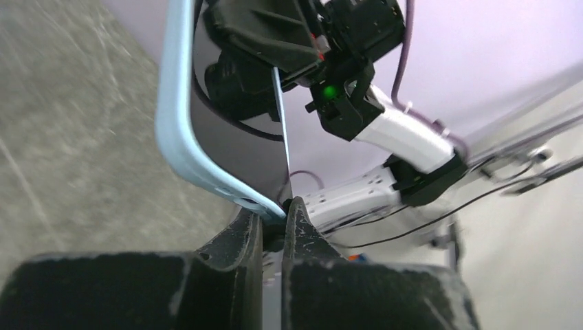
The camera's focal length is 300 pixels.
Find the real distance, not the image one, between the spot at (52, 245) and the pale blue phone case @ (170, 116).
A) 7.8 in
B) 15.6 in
B) 15.6 in
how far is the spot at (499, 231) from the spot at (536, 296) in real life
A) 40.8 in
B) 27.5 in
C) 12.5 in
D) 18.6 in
D) 18.6 in
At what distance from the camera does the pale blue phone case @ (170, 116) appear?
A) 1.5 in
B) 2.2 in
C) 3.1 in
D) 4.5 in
C) 3.1 in
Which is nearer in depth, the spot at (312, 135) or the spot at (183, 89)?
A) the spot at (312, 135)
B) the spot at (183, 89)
B) the spot at (183, 89)
